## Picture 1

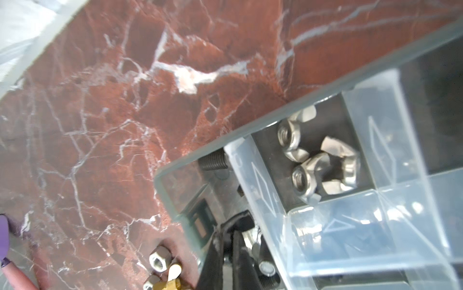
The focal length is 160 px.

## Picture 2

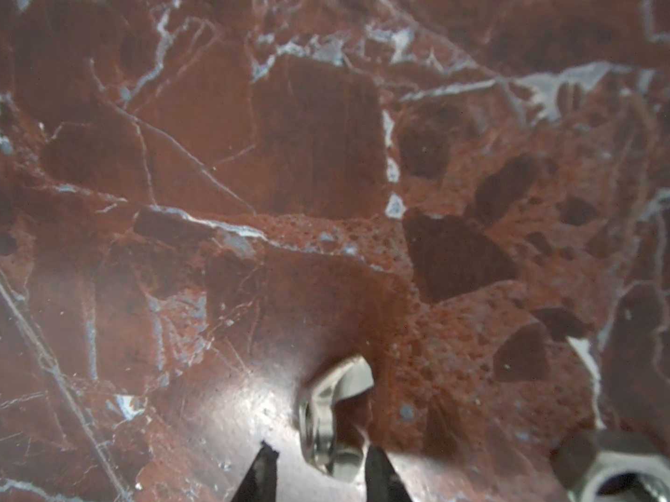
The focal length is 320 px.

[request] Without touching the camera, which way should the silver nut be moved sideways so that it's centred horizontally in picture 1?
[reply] right
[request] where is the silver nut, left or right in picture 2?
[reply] right
